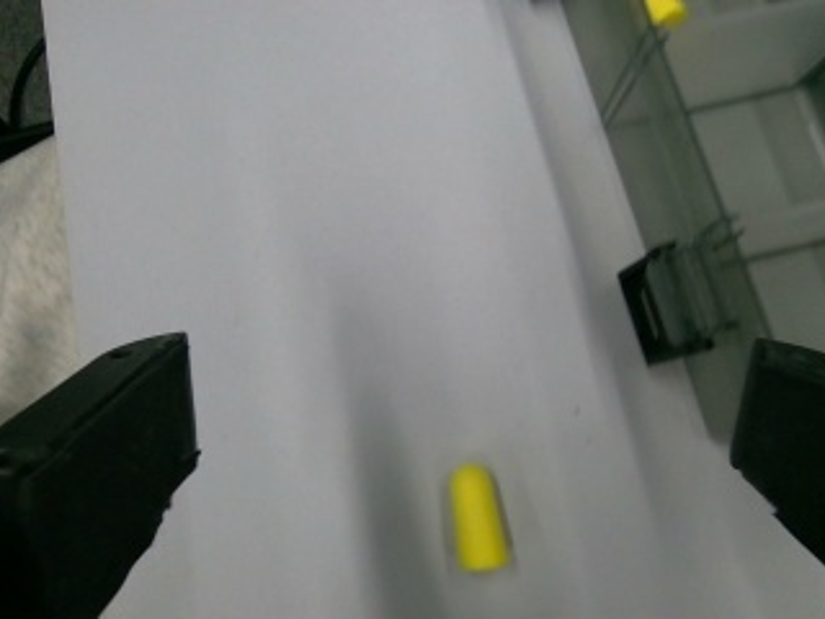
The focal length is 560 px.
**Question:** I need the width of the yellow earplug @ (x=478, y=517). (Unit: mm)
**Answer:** 12

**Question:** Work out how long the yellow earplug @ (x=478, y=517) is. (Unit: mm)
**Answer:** 25

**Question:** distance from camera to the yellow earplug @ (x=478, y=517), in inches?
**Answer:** 5.4

